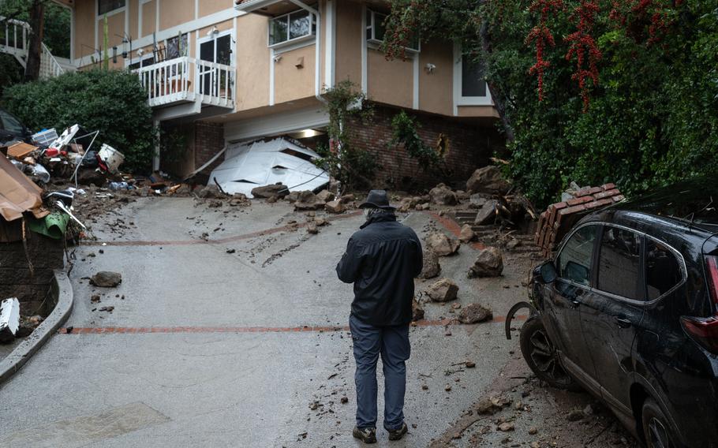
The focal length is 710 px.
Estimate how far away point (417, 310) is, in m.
8.953
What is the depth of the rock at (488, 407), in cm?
599.6
